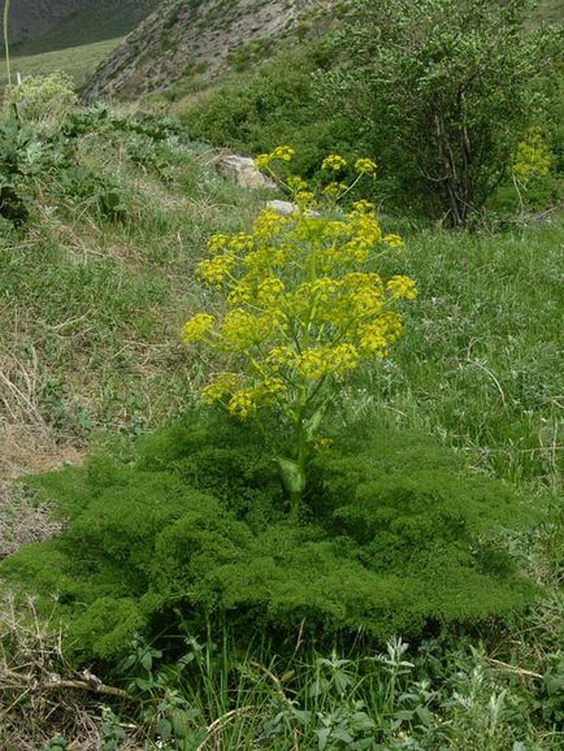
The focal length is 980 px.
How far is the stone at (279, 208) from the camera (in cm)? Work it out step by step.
Edges: (266, 202), (296, 211)
True size ≈ 29.1 cm
Size in the image = √((296 − 266)² + (211 − 202)²) = 31 px
Distance from the camera = focal length × true size / size in the image = 980 × 29.1 / 31 = 919.9 cm
